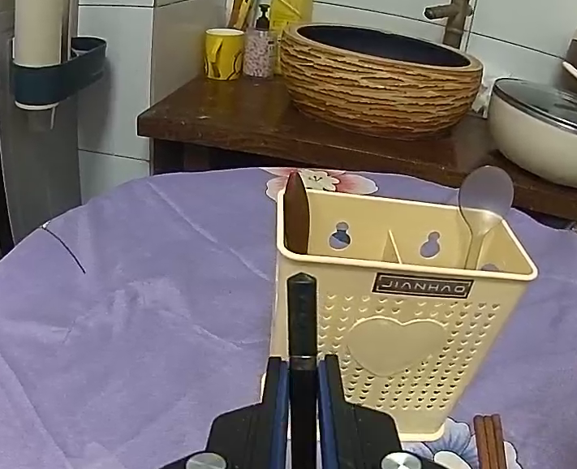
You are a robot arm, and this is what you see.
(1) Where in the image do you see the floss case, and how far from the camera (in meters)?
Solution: I can't find the floss case in this picture.
(2) I'd like to know which is nearer the camera: the black chopstick or point x=486, y=257.
Solution: It looks like the black chopstick is nearer.
